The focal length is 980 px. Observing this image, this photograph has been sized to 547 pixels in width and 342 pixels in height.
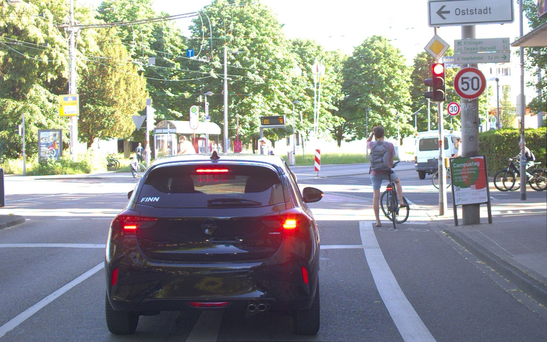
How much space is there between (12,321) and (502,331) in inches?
166

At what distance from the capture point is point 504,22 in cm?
1764

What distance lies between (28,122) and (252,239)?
54979 millimetres

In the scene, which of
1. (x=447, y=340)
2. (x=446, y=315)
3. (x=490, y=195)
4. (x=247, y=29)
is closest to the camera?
(x=447, y=340)

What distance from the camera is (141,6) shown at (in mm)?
75505

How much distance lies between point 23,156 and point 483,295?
55.1 meters

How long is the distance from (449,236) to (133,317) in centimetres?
988

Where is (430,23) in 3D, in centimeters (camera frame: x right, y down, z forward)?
(290, -260, 1778)

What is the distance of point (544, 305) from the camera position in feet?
30.6

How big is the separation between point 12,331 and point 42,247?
21.6ft

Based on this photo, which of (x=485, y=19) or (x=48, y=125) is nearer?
(x=485, y=19)

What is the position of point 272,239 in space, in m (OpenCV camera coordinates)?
(0.01, 0.54, 7.34)

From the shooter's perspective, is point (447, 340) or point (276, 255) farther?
point (447, 340)

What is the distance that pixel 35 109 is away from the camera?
59901 mm

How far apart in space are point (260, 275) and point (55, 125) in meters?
55.5

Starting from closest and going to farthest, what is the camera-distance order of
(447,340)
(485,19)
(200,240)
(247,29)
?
(200,240), (447,340), (485,19), (247,29)

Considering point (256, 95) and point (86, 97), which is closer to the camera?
point (86, 97)

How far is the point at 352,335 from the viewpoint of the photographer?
794cm

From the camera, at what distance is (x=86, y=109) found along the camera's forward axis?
5546cm

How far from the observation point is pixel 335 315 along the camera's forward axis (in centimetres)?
886

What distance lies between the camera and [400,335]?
790 centimetres

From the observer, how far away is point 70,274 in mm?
11724

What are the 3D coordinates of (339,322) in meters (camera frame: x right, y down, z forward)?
(0.58, 1.33, 8.45)
